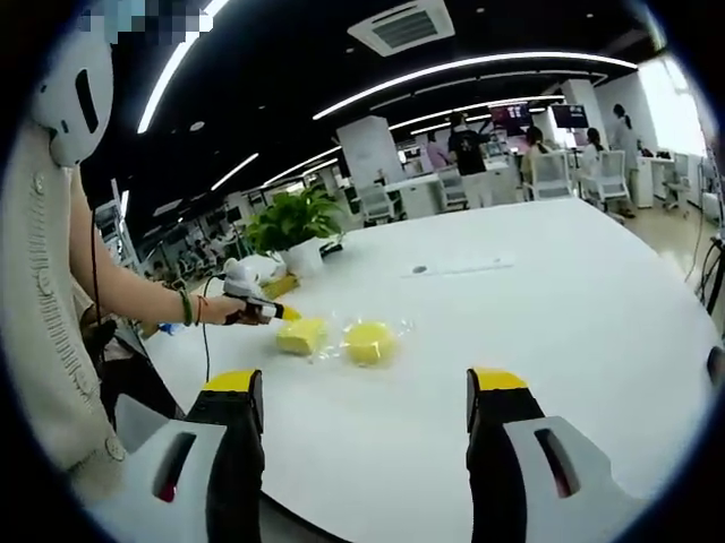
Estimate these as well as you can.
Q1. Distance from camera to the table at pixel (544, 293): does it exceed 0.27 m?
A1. yes

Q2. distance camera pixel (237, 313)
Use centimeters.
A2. 45.7 cm

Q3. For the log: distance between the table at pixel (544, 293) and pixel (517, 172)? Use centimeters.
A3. 305.1 cm

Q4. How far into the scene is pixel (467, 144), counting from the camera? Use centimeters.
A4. 234.0 cm

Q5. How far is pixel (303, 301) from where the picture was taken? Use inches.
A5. 27.0 in

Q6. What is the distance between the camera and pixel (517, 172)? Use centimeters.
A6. 253.0 cm

